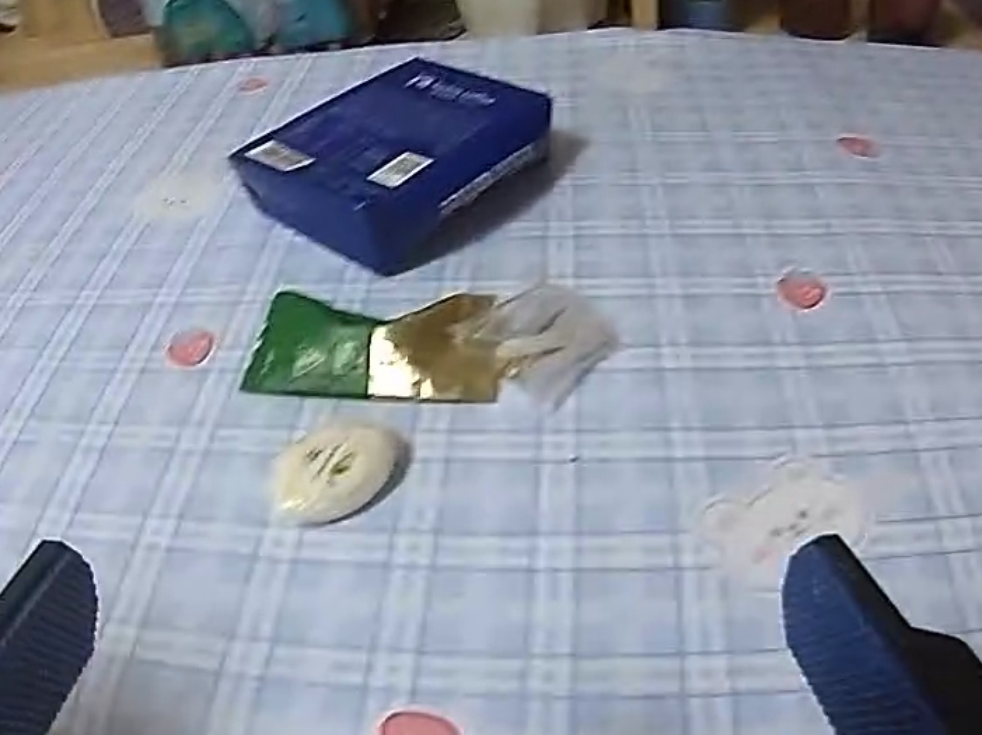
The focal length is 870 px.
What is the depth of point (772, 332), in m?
0.37
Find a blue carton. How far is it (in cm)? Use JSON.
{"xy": [383, 161], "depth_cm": 45.3}
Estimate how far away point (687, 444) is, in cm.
33.1
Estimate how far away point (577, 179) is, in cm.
49.2
